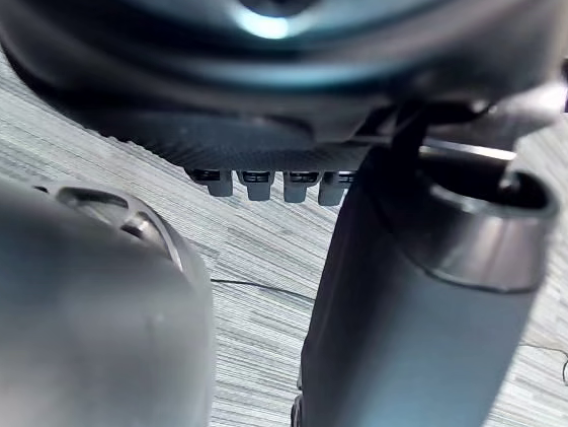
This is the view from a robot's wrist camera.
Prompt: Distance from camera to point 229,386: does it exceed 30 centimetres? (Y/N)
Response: Y.

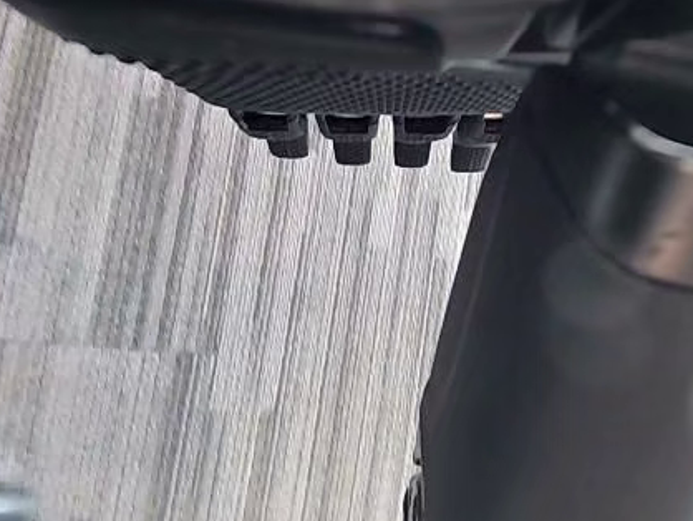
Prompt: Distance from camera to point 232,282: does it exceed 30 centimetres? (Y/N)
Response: Y.

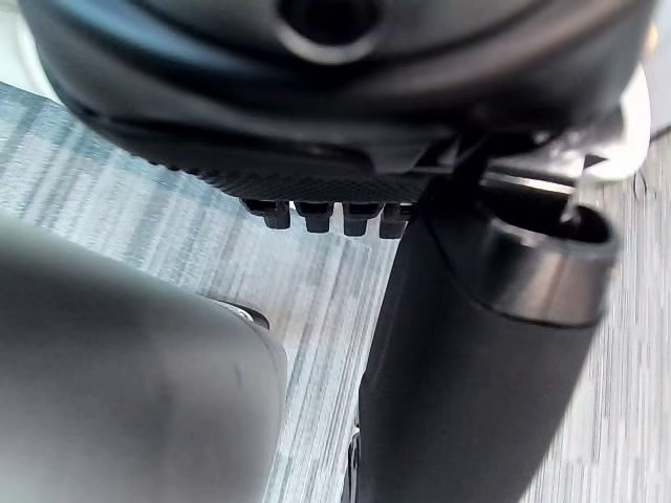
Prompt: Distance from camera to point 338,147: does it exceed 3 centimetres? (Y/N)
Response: Y.

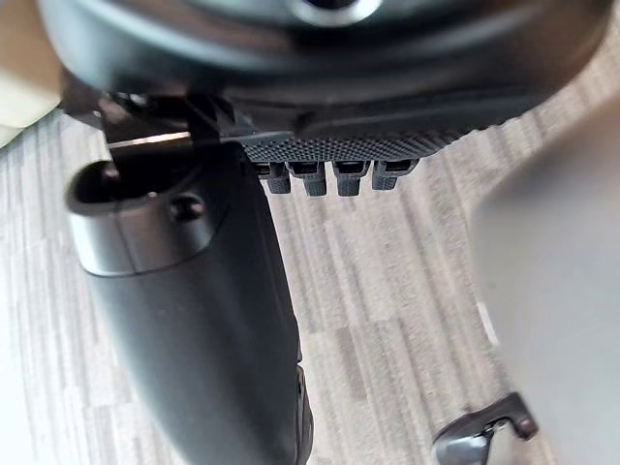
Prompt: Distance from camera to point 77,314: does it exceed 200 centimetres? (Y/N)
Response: N.

